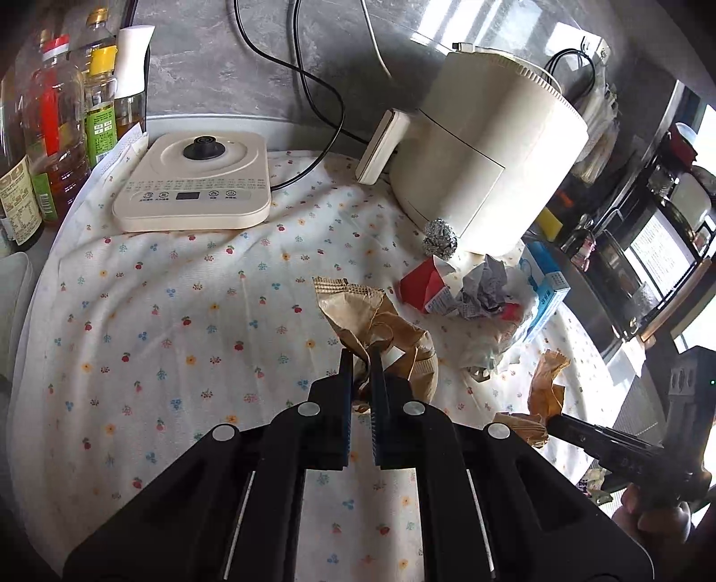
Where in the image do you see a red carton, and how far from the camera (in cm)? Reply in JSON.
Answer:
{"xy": [423, 287], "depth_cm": 24.5}

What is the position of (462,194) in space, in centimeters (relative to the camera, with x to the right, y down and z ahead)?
(12.2, -10.8, 29.0)

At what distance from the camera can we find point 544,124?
0.209 m

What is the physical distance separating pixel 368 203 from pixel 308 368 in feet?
0.766

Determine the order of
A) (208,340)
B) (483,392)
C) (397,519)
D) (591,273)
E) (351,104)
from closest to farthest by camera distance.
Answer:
(397,519) < (208,340) < (483,392) < (351,104) < (591,273)

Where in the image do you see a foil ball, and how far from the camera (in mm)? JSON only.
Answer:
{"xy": [441, 237], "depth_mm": 298}

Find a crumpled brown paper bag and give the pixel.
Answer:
(372, 320)

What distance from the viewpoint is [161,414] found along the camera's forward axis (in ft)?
0.417

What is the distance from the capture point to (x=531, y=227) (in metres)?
0.567

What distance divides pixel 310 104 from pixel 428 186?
0.226 meters

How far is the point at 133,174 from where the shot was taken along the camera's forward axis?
0.712 ft

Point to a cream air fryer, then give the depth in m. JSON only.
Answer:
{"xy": [488, 152], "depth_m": 0.249}

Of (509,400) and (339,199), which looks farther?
(339,199)

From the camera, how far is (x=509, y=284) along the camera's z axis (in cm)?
25.3

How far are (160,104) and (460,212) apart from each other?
46.0 centimetres

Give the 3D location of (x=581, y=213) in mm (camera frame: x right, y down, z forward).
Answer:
(650, -214, 583)

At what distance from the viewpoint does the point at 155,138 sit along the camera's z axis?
0.289 meters

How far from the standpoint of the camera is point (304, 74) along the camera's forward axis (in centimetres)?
31.2

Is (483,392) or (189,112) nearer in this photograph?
(483,392)

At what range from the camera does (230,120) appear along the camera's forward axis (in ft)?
1.093

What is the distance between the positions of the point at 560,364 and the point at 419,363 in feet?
0.475
